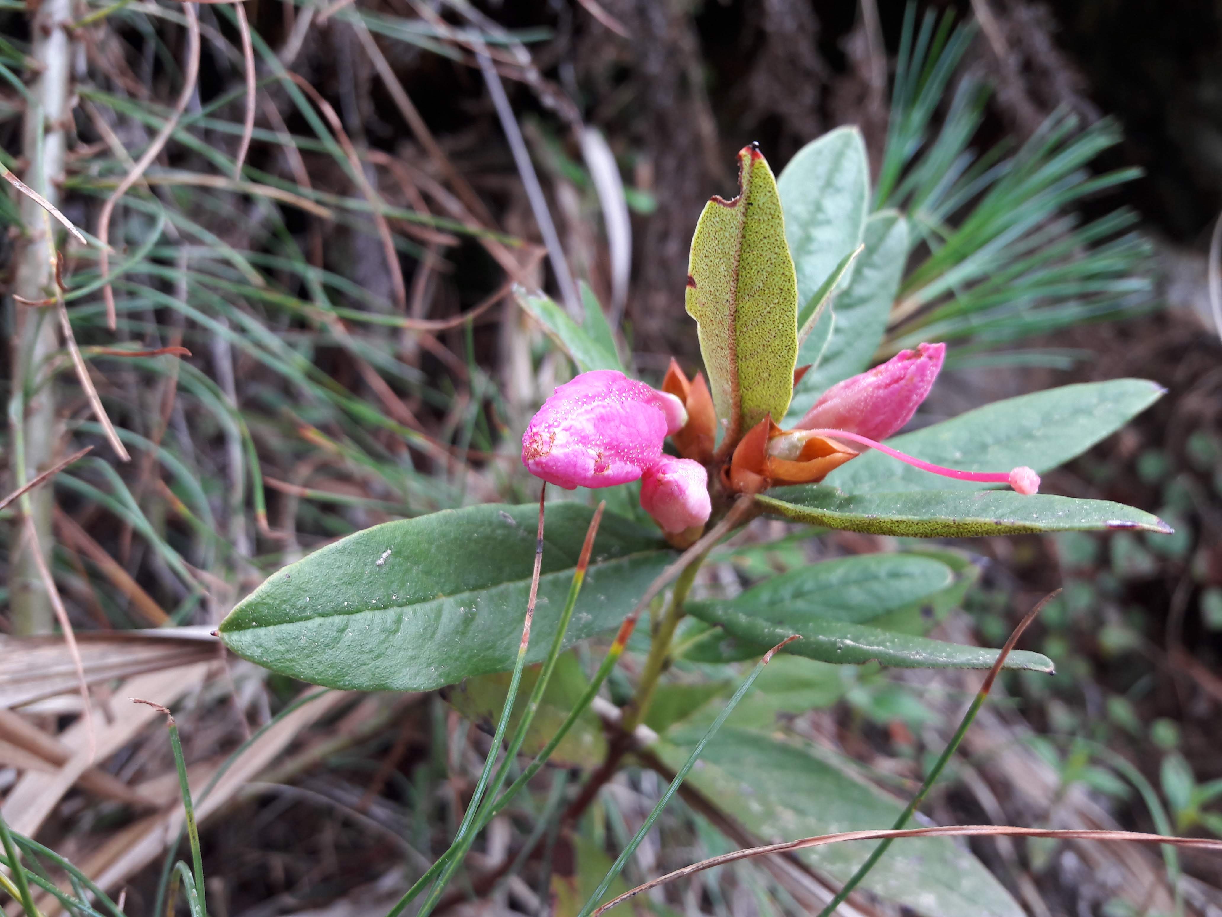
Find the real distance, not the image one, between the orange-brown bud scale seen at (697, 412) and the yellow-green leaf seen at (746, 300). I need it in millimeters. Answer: Roughly 39 mm
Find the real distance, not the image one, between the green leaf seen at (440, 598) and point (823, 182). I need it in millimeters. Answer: Roughly 148 mm
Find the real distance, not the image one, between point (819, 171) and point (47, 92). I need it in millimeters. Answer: Roughly 222 mm
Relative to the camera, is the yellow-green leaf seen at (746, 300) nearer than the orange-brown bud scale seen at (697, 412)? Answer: Yes
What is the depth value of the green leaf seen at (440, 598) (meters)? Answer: Roughly 0.168 m
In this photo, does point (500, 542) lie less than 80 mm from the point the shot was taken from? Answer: No
